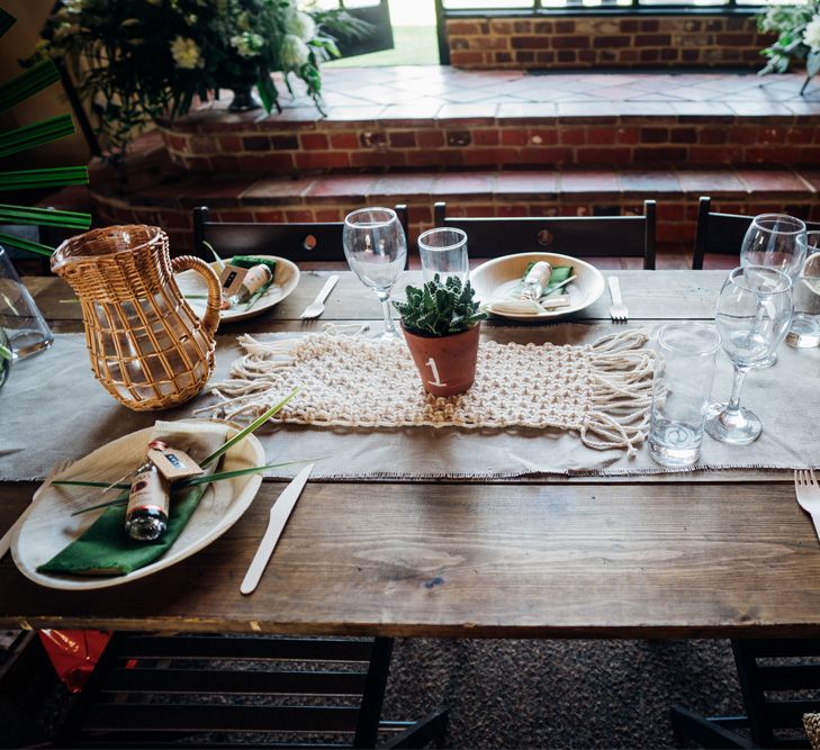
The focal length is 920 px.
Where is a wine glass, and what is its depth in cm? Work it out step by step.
Location: (747, 340)
Edges: (729, 441), (763, 265)
Size in the image = √((763 − 729)² + (441 − 265)²) = 179 px
Real size ≈ 19.7 cm
Depth = focal length × real size ÷ size in the image = 920 × 19.7 ÷ 179 = 101.3 cm
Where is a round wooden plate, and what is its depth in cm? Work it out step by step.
Location: (113, 467)
Edges: (11, 541), (261, 476)
Size in the image = √((261 − 11)² + (541 − 476)²) = 258 px
Real size ≈ 26.9 cm
Depth = focal length × real size ÷ size in the image = 920 × 26.9 ÷ 258 = 95.9 cm
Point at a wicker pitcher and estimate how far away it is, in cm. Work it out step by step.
Location: (140, 315)
Edges: (97, 229), (182, 400)
Size in the image = √((182 − 97)² + (400 − 229)²) = 191 px
Real size ≈ 22.3 cm
Depth = focal length × real size ÷ size in the image = 920 × 22.3 ÷ 191 = 107.4 cm
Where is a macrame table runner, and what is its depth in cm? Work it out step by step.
Location: (493, 400)
Edges: (216, 383), (648, 394)
Size in the image = √((648 − 216)² + (394 − 383)²) = 432 px
Real size ≈ 52.8 cm
Depth = focal length × real size ÷ size in the image = 920 × 52.8 ÷ 432 = 112.4 cm
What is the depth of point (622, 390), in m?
1.076
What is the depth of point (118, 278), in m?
1.017
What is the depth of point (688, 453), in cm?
98.0
